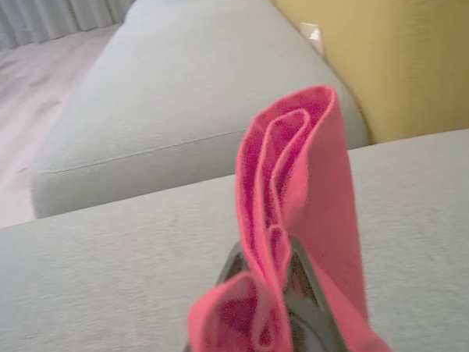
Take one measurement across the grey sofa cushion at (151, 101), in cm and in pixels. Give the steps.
Actual size ~ 50.0 cm
Edges: (55, 123), (324, 63)
Size in pixels = sqrt((324 - 55)**2 + (123 - 63)**2) = 276 px
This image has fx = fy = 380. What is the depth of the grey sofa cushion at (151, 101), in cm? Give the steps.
Depth = focal length * actual size / size in pixels = 380 * 50.0 / 276 = 68.8 cm
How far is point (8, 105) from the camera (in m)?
2.00
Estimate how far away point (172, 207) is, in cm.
38.3
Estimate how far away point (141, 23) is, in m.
1.18
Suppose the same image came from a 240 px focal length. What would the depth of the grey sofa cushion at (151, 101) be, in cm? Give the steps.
Depth = focal length * actual size / size in pixels = 240 * 50.0 / 276 = 43.5 cm
